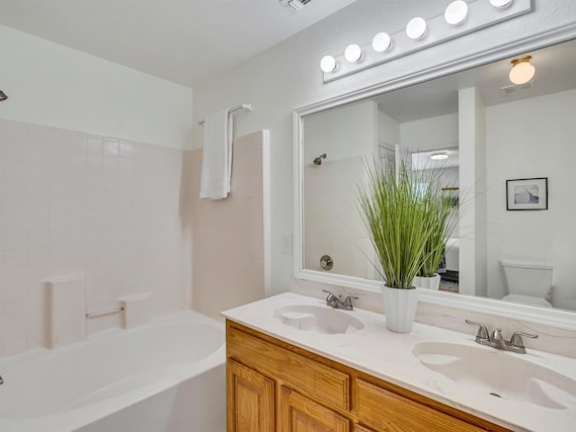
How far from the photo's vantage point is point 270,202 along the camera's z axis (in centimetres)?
199

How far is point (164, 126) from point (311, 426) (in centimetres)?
231

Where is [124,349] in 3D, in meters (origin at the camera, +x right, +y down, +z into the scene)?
(-1.17, 0.95, 2.11)

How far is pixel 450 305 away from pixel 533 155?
2.09 feet

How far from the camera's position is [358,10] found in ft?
5.07

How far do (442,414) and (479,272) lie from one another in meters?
0.61

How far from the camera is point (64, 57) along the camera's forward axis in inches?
76.0

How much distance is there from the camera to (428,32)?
1306mm

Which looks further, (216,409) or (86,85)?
(86,85)

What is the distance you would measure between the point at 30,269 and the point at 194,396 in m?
1.27

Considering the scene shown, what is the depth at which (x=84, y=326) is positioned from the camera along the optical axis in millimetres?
1969

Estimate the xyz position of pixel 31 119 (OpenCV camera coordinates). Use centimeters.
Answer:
(-158, -59, 181)

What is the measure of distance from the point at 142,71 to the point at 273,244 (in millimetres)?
1697

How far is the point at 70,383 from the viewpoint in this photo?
1813 millimetres

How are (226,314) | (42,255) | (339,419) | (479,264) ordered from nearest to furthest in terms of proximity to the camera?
(339,419), (479,264), (226,314), (42,255)

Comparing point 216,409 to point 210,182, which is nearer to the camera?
point 216,409

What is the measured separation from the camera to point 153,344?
2244mm

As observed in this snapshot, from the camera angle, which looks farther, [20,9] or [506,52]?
[20,9]

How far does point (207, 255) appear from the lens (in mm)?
2456

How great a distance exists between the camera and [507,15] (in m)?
1.13

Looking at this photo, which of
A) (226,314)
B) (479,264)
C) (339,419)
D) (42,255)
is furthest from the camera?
(42,255)

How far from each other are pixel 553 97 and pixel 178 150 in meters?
2.39

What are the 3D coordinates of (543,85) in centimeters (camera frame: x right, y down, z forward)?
(90, -46, 108)
